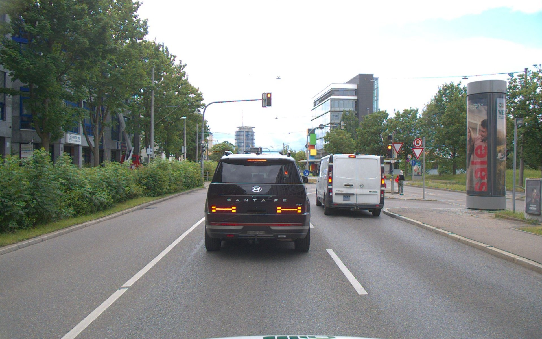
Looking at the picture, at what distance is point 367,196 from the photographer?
14.3 metres

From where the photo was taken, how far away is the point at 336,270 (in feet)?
23.0

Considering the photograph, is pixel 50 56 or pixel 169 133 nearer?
pixel 50 56

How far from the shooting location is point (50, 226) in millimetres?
11421

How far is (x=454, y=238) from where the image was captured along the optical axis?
1021 cm

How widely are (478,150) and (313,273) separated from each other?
13.5 metres

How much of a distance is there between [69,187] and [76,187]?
21cm

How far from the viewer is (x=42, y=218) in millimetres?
11378

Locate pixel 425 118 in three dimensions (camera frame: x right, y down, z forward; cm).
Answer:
(2196, -674, 6667)

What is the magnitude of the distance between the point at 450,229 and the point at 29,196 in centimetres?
995

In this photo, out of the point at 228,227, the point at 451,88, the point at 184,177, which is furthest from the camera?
the point at 451,88

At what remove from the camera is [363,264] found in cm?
737

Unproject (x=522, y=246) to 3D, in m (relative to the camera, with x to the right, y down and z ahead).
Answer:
(4.69, 1.43, 8.64)

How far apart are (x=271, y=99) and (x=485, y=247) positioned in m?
24.2

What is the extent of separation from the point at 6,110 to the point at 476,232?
27.3m

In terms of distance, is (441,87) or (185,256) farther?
(441,87)

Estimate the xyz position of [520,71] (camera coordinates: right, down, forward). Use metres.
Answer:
(23.28, -8.57, 43.28)

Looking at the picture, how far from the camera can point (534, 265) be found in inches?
285

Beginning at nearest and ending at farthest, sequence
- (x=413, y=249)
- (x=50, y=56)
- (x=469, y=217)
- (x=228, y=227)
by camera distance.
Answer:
(x=228, y=227) → (x=413, y=249) → (x=469, y=217) → (x=50, y=56)

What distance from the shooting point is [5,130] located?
27309 mm

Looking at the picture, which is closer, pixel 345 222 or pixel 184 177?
pixel 345 222

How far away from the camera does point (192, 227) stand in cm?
1149

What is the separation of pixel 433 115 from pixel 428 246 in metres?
61.0
